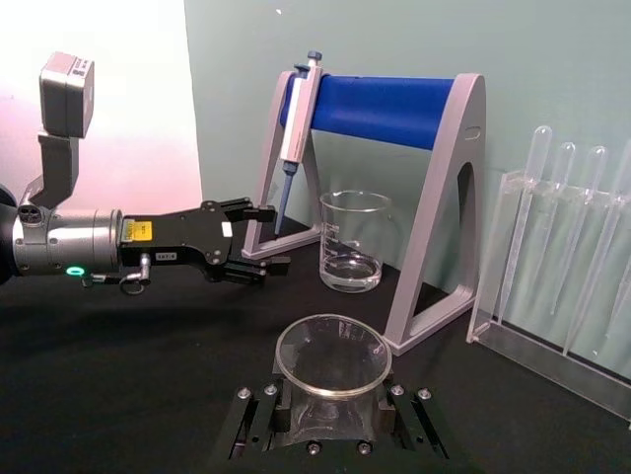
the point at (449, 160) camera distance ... 357 mm.
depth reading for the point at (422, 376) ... 375 mm.
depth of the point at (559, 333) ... 423 mm.
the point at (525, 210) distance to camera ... 382 mm.
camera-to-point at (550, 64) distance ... 373 mm.
